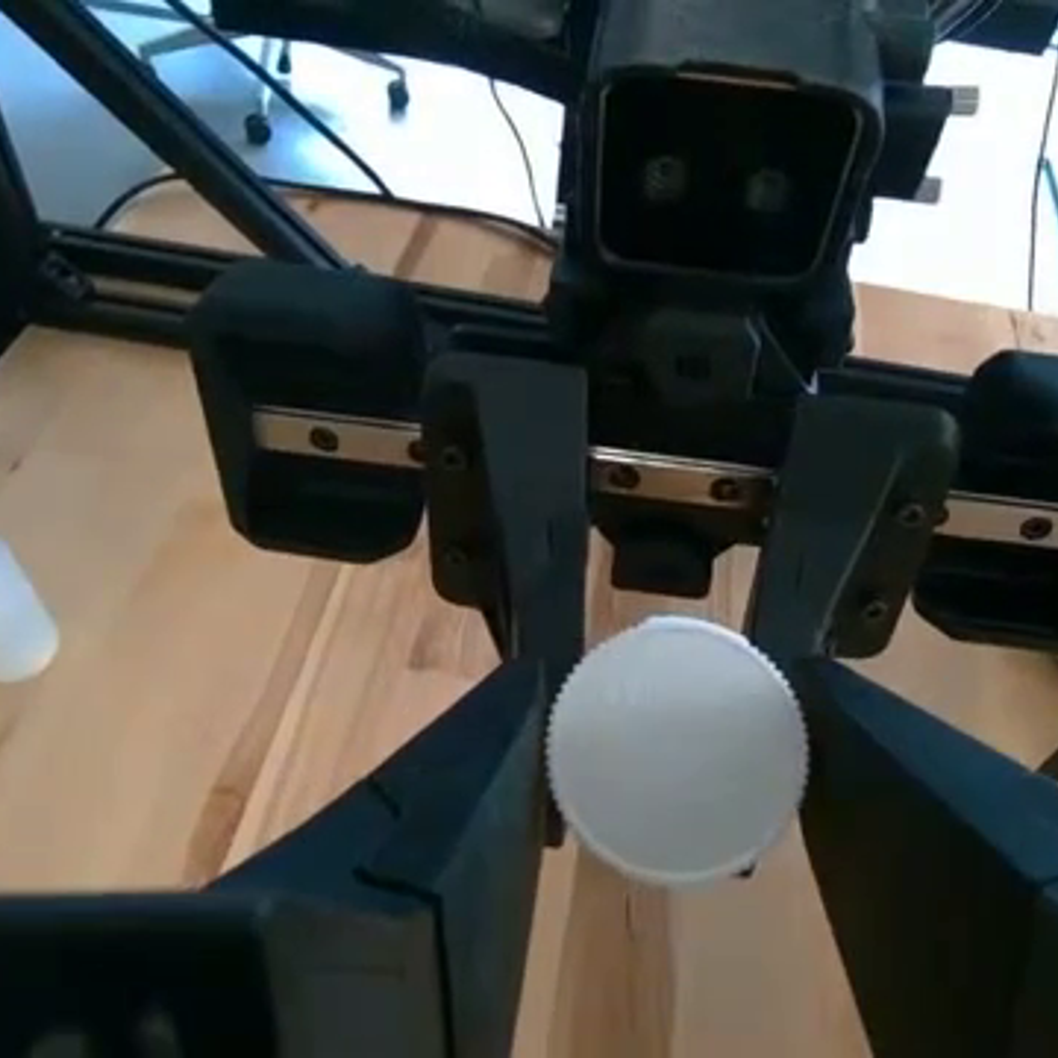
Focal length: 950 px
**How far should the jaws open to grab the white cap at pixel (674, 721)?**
2.5 cm.

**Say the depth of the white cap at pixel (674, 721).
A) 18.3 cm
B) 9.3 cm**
B

